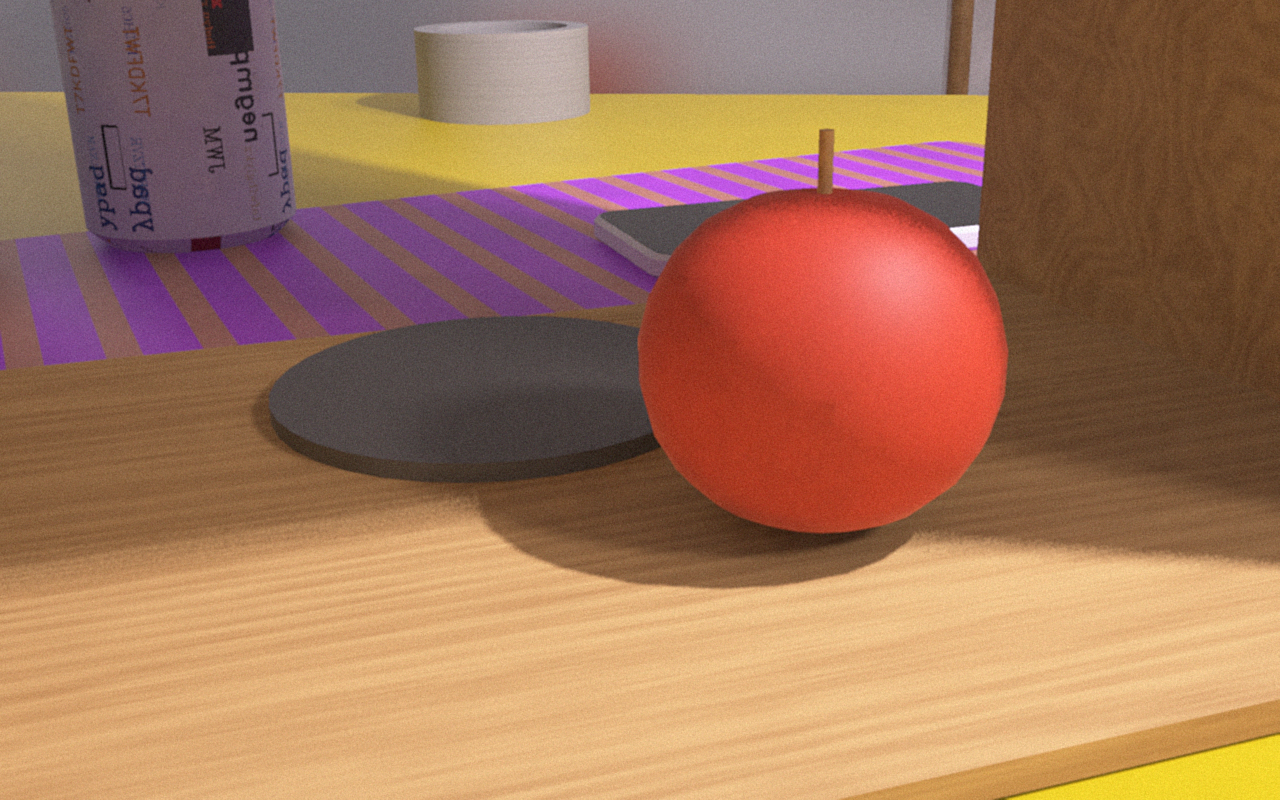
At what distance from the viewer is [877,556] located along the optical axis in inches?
8.59

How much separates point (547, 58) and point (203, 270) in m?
0.34

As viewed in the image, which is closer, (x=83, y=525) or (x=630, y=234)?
(x=83, y=525)

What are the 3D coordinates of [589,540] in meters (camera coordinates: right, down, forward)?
(-0.009, 0.024, 0.225)

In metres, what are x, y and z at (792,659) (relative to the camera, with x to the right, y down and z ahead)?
(0.022, 0.037, 0.188)

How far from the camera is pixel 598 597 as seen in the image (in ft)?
0.68

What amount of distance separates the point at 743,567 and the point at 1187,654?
6.8 centimetres

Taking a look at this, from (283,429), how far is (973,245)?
0.25 meters

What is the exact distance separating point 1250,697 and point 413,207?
0.40 metres

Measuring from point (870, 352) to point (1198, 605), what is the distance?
0.06 meters

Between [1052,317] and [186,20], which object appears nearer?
[1052,317]

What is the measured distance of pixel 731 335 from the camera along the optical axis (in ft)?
0.66

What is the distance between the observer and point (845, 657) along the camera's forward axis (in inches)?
7.43

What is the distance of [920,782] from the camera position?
162mm

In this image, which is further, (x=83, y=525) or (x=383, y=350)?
(x=383, y=350)

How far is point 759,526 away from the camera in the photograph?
0.753 feet

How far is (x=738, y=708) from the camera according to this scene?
177mm

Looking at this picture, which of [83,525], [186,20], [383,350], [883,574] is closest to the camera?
[883,574]

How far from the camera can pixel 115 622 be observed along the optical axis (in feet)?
0.66

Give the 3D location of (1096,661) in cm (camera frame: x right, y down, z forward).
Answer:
(6.5, 3.7, 18.7)

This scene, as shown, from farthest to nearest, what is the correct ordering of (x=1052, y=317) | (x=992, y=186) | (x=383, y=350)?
(x=992, y=186) > (x=1052, y=317) > (x=383, y=350)

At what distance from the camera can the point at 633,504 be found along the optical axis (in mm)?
239

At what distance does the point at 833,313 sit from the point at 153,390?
0.18 meters
